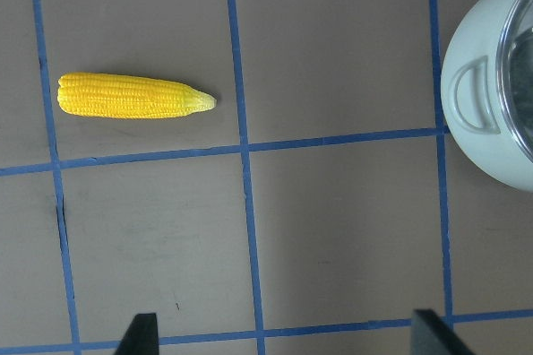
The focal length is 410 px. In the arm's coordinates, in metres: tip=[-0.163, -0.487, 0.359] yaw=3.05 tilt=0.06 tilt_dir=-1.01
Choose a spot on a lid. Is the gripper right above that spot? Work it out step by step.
Lid: at (508, 72)
Where the gripper would land: (270, 202)
Offset right in the picture ≈ 0.210 m
Offset up in the picture ≈ 0.133 m
Picture right, in the arm's axes = (cos(yaw), sin(yaw)) = (cos(3.05), sin(3.05)) = (-0.996, 0.091)
Picture up, in the arm's axes = (-sin(yaw), cos(yaw)) = (-0.091, -0.996)
Move = offset right × picture right + offset up × picture up = 0.210 × (-0.996, 0.091) + 0.133 × (-0.091, -0.996) = (-0.221, -0.113) m
Goal = tip + move = (-0.163, -0.487) + (-0.221, -0.113) = (-0.384, -0.600) m
Distance to move = √((-0.221)² + (-0.113)²) = 0.248 m
Lined up (within 0.02 m)? 0.248 ≥ 0.02, so no
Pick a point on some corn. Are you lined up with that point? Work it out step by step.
Corn: at (86, 94)
Where the gripper would land: (270, 202)
Offset right in the picture ≈ -0.207 m
Offset up in the picture ≈ 0.132 m
Picture right, in the arm's axes = (cos(yaw), sin(yaw)) = (cos(3.05), sin(3.05)) = (-0.996, 0.091)
Picture up, in the arm's axes = (-sin(yaw), cos(yaw)) = (-0.091, -0.996)
Move = offset right × picture right + offset up × picture up = -0.207 × (-0.996, 0.091) + 0.132 × (-0.091, -0.996) = (0.194, -0.150) m
Goal = tip + move = (-0.163, -0.487) + (0.194, -0.150) = (0.031, -0.637) m
Distance to move = √(0.194² + (-0.150)²) = 0.245 m
Lined up (within 0.02 m)? 0.245 ≥ 0.02, so no
